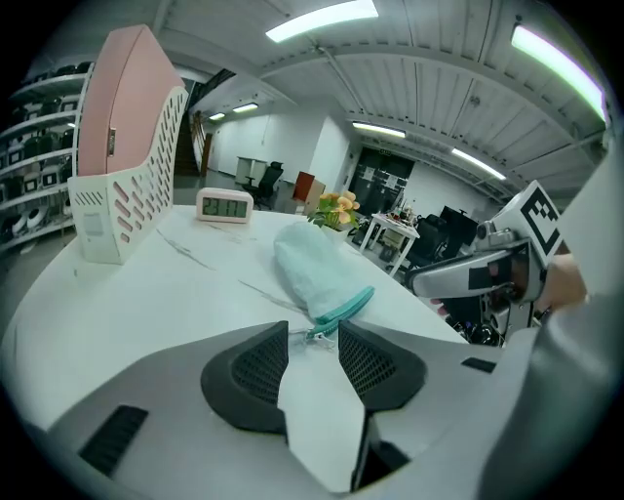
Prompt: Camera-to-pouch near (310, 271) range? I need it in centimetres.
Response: 21.2 cm.

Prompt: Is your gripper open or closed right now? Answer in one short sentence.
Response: The gripper is open.

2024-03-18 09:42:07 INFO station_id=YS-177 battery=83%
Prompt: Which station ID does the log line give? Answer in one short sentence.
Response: The station ID in the log line is YS-177.

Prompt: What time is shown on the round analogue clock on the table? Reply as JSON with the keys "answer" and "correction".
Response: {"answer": null, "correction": "The clock on the table is not round and analogue; it is a rectangular digital clock."}

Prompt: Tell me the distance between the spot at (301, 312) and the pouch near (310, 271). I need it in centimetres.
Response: 5.9 cm.

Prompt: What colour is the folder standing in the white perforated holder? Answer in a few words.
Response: Pale pink

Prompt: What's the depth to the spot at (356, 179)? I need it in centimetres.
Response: 449.0 cm.

